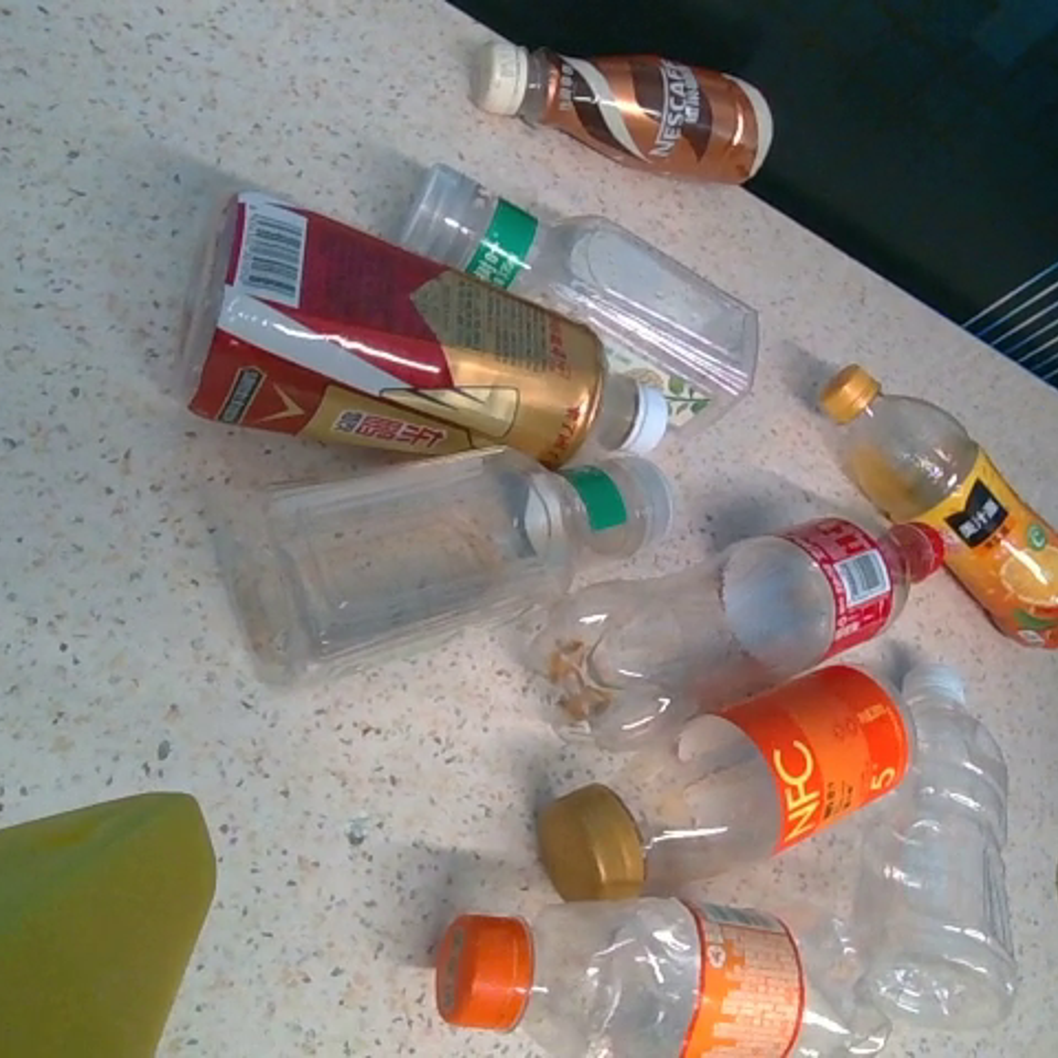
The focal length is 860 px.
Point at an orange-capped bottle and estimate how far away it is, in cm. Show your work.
Location: (761, 772)
Edges: (697, 716), (752, 860)
Size in pixels = sqrt((752 - 697)^2 + (860 - 716)^2) = 154 px
Real size ≈ 5.4 cm
Distance from the camera = focal length * real size / size in pixels = 860 * 5.4 / 154 = 30.2 cm
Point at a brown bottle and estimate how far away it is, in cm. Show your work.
Location: (673, 120)
Edges: (473, 69), (769, 142)
Size in pixels = sqrt((769 - 473)^2 + (142 - 69)^2) = 305 px
Real size ≈ 16.6 cm
Distance from the camera = focal length * real size / size in pixels = 860 * 16.6 / 305 = 46.8 cm
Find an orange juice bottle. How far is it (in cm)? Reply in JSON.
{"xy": [909, 452], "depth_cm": 46.7}
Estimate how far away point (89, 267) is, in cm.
29.4
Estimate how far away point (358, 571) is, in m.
0.25
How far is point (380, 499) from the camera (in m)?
0.27
